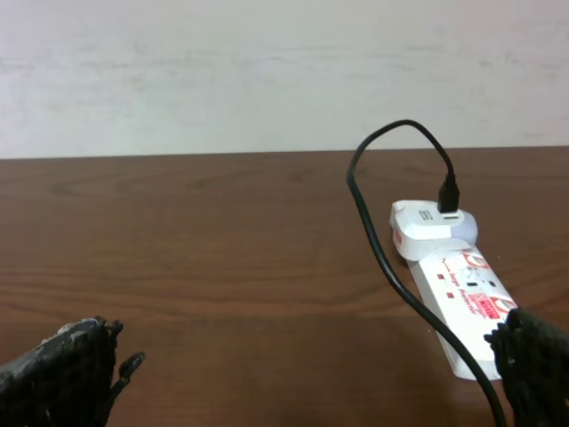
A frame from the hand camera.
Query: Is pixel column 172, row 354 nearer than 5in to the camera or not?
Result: no
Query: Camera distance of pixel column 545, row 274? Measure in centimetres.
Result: 34.9cm
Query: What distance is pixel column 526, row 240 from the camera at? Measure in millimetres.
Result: 394mm
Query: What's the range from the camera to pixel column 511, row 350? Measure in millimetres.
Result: 82mm
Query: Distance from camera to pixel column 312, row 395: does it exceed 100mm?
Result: yes
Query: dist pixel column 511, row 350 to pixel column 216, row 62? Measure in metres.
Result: 0.525m
